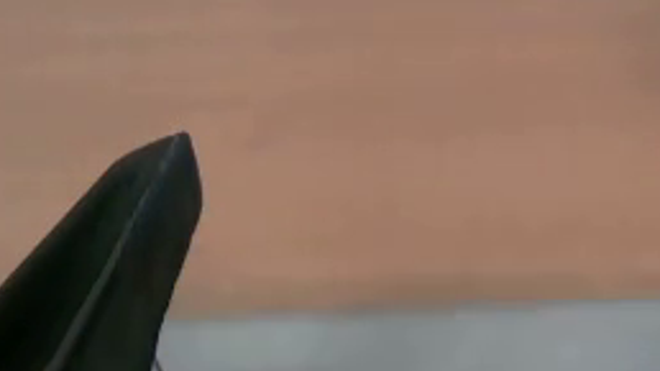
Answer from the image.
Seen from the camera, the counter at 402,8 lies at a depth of 0.450 m.
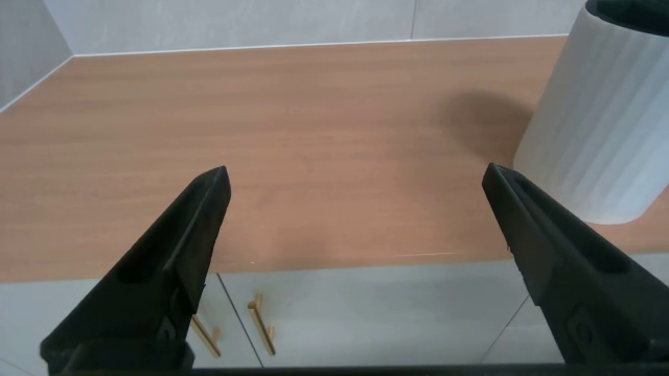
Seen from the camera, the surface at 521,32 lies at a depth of 0.809 m.
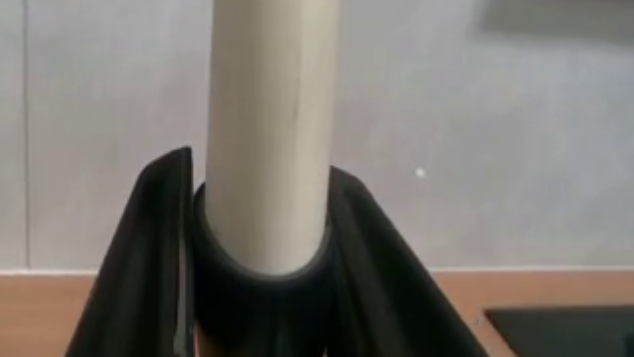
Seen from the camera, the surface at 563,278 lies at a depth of 0.890 m.
